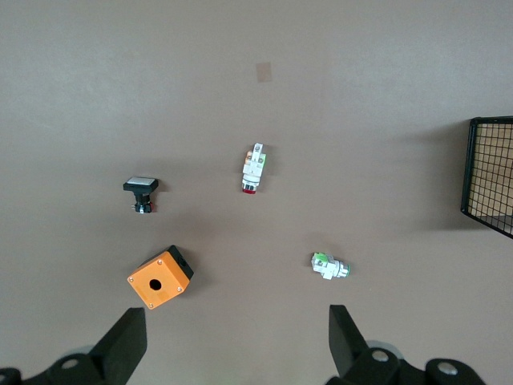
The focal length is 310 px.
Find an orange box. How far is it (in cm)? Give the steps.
Pixel: (163, 277)
Opposite edges: (149, 260), (174, 296)
Size in pixels = √((174 - 149)² + (296 - 260)²) = 44 px
Actual size ≈ 7.6 cm
Distance = focal length · actual size / size in pixels = 310 · 7.6 / 44 = 53.5 cm
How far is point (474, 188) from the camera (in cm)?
49.6
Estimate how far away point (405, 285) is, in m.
0.564
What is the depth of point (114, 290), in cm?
61.4
